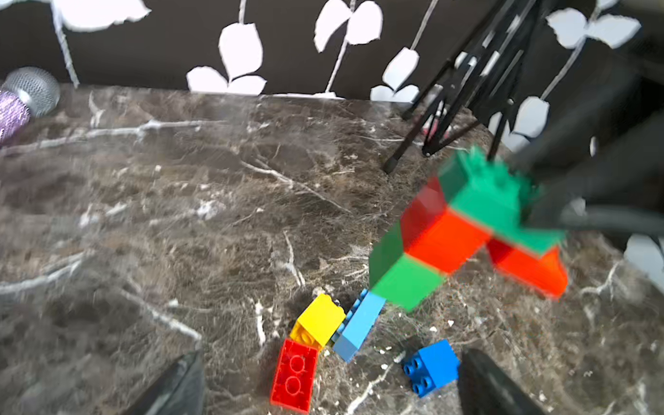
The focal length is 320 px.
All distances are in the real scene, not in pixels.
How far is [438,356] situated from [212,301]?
0.223 meters

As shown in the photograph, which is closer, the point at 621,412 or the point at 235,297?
the point at 235,297

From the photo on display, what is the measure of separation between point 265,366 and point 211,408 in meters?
0.051

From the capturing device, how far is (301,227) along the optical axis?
1.357 ft

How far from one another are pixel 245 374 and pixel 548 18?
0.906 meters

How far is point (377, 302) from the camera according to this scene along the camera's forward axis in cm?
34.0

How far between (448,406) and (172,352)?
0.854 ft

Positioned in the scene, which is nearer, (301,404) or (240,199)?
(301,404)

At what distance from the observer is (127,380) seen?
26.0cm

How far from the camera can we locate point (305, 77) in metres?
0.634

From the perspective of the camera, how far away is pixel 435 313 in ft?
1.303

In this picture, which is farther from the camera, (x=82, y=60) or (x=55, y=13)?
(x=82, y=60)

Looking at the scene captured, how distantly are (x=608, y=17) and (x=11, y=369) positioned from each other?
3.307ft

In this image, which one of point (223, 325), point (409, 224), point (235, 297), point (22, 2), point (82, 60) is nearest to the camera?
point (409, 224)

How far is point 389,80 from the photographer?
0.728 metres

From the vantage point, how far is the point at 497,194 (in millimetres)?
161

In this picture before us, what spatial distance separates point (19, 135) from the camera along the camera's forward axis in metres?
0.364

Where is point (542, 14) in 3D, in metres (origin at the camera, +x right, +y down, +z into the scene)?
(0.292, -0.253, 0.436)

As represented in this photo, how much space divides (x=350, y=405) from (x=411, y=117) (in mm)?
556

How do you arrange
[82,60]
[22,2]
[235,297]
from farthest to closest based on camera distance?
[82,60] > [22,2] > [235,297]

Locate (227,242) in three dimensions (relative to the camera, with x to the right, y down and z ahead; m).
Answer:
(-0.117, 0.035, 0.366)

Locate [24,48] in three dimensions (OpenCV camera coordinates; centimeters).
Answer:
(-41.7, -20.2, 41.6)

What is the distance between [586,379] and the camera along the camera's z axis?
0.408m
